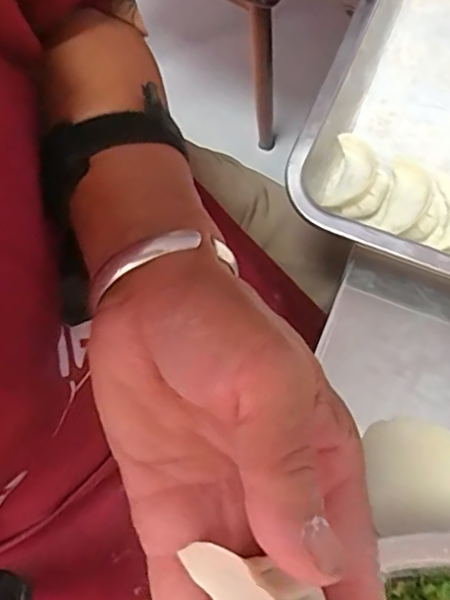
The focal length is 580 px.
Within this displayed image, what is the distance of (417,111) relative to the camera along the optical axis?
1.320 ft

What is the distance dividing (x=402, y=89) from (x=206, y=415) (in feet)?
1.034

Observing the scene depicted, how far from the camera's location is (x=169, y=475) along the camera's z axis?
0.647 ft

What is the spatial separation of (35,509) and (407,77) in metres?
0.375

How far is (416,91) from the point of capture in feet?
1.332

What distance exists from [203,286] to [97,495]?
25.4cm

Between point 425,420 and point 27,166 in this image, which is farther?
point 425,420

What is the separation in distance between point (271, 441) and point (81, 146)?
0.493 ft

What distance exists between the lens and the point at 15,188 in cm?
23.1

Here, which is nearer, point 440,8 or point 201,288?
point 201,288

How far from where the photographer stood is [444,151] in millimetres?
395

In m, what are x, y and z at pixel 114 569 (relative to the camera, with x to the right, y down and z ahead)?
(-0.068, 0.168, 0.385)

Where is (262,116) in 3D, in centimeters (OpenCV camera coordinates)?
(6.4, -31.0, 95.6)

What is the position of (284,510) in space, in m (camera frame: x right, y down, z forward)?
(0.015, 0.053, 0.151)

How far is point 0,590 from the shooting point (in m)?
0.252

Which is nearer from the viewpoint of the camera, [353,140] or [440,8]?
[353,140]

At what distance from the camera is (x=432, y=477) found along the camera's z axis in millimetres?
347

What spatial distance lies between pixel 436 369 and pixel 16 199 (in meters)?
0.264

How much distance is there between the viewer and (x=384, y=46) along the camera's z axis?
1.352ft

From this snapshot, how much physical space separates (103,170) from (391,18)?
0.289m

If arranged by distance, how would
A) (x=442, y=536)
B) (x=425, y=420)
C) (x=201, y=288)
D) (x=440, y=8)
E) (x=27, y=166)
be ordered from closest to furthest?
(x=201, y=288) < (x=27, y=166) < (x=442, y=536) < (x=425, y=420) < (x=440, y=8)

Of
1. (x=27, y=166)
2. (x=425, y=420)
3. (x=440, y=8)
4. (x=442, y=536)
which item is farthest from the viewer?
(x=440, y=8)

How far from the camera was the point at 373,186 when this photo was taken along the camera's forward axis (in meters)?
0.365
